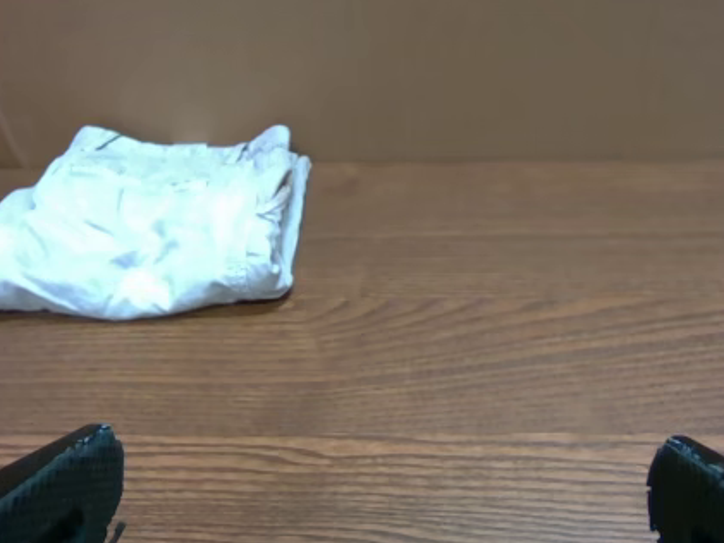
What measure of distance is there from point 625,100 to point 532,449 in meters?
0.408

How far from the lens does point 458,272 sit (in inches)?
16.45

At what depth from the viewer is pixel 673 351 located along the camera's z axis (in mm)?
333

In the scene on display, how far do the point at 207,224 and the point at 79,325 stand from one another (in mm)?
109

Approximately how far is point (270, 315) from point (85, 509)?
29.9 cm

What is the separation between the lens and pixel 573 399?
1.008ft

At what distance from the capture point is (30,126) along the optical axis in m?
0.610

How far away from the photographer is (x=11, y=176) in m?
0.618

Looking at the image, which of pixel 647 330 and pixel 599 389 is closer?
pixel 599 389

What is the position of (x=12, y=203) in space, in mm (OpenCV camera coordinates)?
(-291, -57, 477)

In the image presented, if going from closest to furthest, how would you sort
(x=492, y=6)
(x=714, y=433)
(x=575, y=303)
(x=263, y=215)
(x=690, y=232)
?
(x=714, y=433), (x=575, y=303), (x=263, y=215), (x=690, y=232), (x=492, y=6)

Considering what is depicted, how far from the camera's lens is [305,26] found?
52.5 centimetres

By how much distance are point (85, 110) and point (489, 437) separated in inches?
21.02

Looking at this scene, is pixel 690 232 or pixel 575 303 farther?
pixel 690 232

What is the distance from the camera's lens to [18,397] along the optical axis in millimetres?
336

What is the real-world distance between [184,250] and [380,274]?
0.141 meters

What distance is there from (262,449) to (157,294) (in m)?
0.146

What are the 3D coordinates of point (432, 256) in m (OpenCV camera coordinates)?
(0.056, -0.012, 0.436)

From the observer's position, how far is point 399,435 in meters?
0.295

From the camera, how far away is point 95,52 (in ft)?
1.823

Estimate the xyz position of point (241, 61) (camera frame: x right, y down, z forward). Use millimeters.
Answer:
(-118, -207, 549)

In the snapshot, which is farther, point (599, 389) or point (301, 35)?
point (301, 35)

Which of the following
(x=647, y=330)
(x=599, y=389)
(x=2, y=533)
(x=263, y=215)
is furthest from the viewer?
(x=263, y=215)
